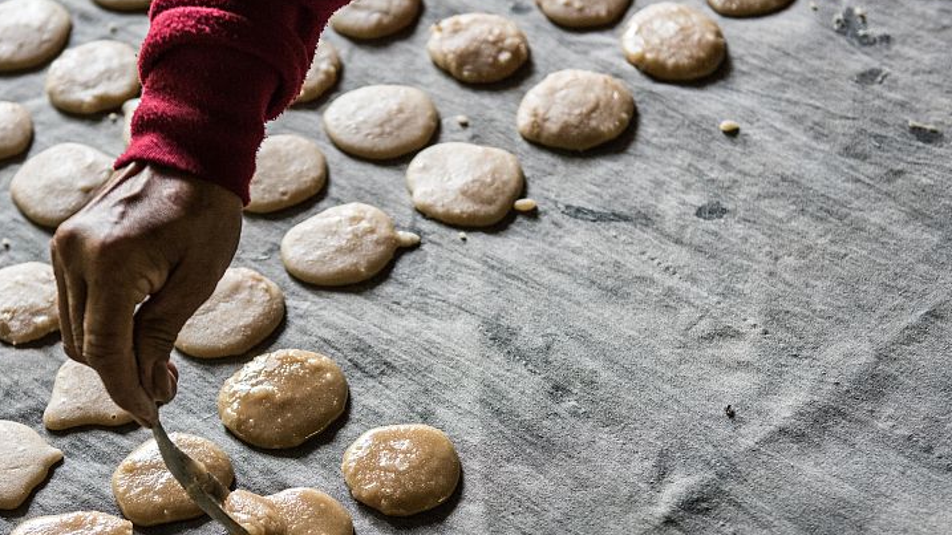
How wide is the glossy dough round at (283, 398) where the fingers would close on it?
I'd put it at 6.3 cm.
